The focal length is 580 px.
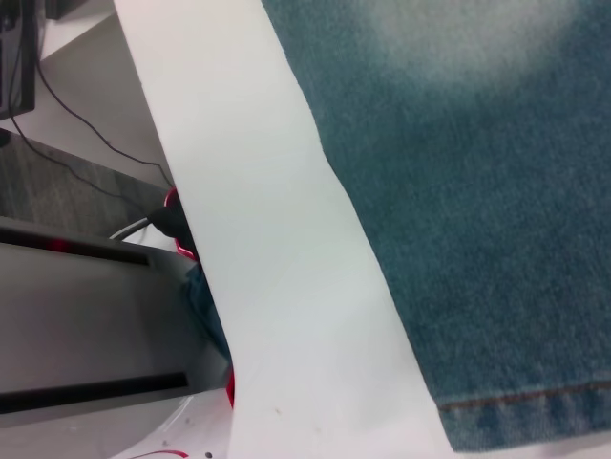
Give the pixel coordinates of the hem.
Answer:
(525, 421)

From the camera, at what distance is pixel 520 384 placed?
20.4cm

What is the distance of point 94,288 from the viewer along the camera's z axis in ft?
1.970

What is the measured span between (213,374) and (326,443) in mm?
500

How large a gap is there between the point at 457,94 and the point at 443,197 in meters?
0.041

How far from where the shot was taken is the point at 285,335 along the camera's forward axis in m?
0.241

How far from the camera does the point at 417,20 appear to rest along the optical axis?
24.0cm

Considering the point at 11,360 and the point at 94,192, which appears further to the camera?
the point at 94,192

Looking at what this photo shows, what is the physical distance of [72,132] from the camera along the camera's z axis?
2.686ft

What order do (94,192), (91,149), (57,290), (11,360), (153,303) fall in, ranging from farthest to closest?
(94,192) > (91,149) > (153,303) > (57,290) > (11,360)

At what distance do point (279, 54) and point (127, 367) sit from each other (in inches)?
16.23

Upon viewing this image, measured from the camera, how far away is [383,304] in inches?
8.93

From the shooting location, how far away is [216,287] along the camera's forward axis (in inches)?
10.11

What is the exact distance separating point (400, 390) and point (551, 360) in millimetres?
55

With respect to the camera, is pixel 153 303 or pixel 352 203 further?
pixel 153 303

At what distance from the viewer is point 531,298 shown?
20.7 cm

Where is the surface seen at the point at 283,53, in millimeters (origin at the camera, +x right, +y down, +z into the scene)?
(-13, -80, 263)

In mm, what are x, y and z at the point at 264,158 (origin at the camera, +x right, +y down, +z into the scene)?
(-21, -32, 258)
